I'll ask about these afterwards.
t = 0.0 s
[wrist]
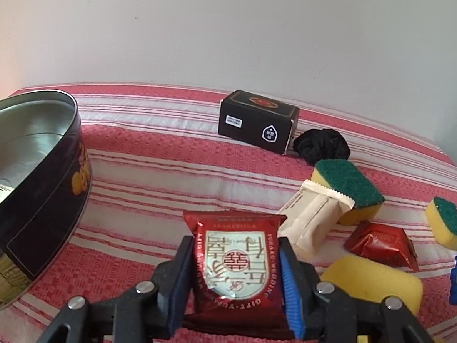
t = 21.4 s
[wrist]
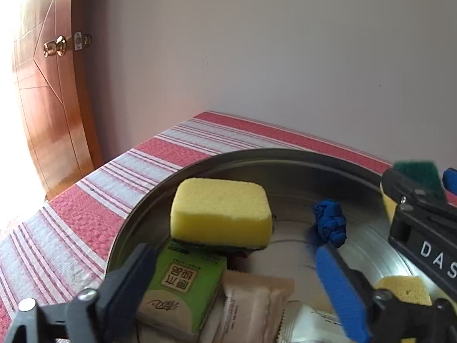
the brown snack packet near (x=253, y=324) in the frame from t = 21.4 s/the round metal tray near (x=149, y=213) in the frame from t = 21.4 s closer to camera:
the brown snack packet
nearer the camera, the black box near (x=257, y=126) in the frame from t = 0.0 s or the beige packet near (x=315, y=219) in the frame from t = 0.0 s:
the beige packet
